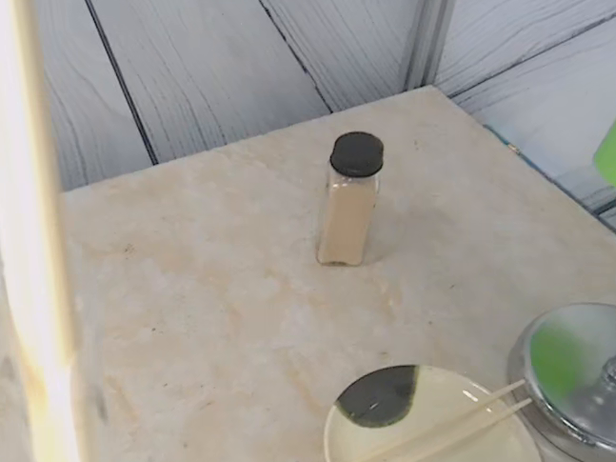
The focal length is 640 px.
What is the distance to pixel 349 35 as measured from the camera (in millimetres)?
807

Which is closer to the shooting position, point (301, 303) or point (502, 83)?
point (301, 303)

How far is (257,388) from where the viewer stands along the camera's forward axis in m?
0.504

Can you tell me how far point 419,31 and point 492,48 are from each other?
85 millimetres

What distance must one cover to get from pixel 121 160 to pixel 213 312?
0.826ft

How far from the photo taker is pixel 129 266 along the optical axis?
0.582 m

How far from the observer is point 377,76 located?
861 millimetres

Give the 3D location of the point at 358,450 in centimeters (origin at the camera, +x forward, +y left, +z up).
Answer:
(47.0, -3.6, -15.2)

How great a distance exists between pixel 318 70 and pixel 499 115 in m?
0.208

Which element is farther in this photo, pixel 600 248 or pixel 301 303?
pixel 600 248

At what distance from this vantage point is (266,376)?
514mm

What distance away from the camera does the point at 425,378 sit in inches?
20.35

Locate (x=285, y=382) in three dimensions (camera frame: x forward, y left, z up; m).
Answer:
(0.512, 0.020, -0.116)

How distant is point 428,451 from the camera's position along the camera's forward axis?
0.471m

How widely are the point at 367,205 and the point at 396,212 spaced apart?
0.353 ft

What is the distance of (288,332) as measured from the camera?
1.805ft

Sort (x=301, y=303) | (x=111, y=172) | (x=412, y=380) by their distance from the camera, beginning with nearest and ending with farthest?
(x=412, y=380) < (x=301, y=303) < (x=111, y=172)

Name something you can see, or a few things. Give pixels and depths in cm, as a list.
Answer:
- spice bottle [348,202]: 57.4 cm
- chopsticks [12,82]: 6.5 cm
